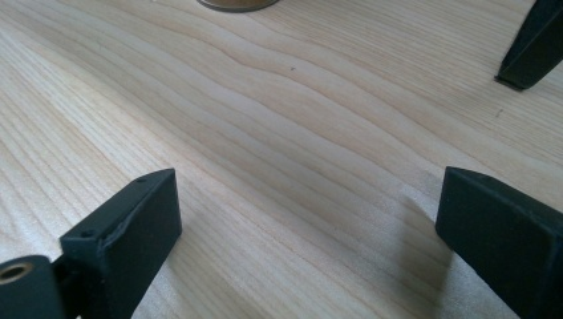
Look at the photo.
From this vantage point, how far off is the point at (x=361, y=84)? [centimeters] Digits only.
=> 14.0
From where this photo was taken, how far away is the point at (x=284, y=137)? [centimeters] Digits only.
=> 12.5
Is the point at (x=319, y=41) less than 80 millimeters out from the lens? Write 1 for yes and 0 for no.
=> 0
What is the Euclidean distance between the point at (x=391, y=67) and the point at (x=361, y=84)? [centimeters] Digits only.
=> 2.0
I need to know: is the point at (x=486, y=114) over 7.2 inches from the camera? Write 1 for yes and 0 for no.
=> 0
